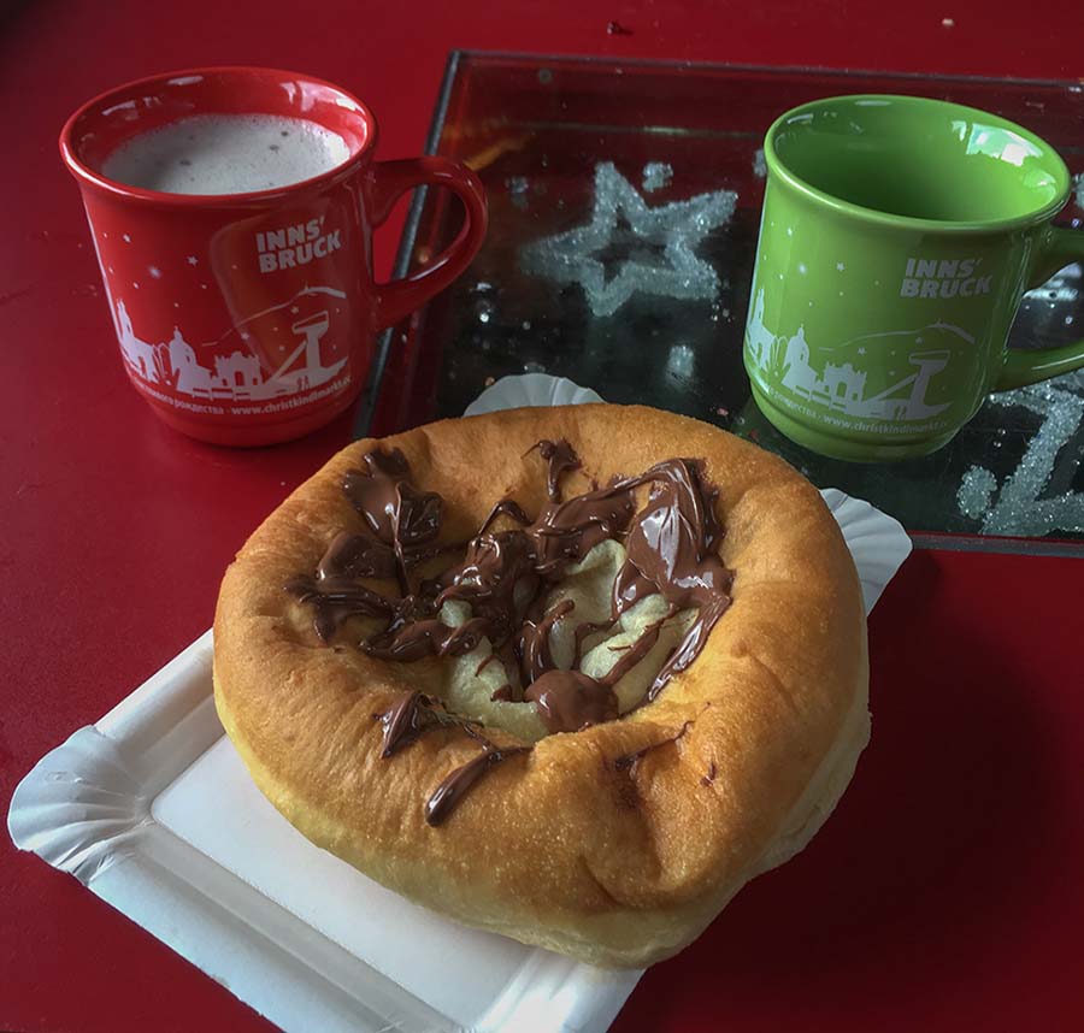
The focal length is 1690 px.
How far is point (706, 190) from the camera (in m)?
0.597
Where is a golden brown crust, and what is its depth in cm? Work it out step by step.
Location: (571, 785)
Endpoints: (219, 708), (865, 703)
Span in pixels = √((865 - 219)² + (708 - 703)²) = 646 px
Actual span ≈ 14.1 cm
Distance = focal length · actual span / span in pixels = 1690 · 14.1 / 646 = 36.9 cm
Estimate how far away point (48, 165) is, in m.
0.614
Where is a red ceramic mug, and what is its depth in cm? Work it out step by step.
Location: (252, 259)
Endpoints: (122, 86), (353, 400)
Span in pixels = √((353 - 122)² + (400 - 86)²) = 390 px
Actual span ≈ 10.5 cm
Distance = focal length · actual span / span in pixels = 1690 · 10.5 / 390 = 45.5 cm
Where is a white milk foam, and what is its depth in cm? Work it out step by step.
Location: (227, 153)
Endpoints: (104, 163), (345, 146)
Span in pixels = √((345 - 104)² + (163 - 146)²) = 242 px
Actual span ≈ 6.6 cm
Distance = focal length · actual span / span in pixels = 1690 · 6.6 / 242 = 46.1 cm
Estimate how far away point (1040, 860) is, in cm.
39.3
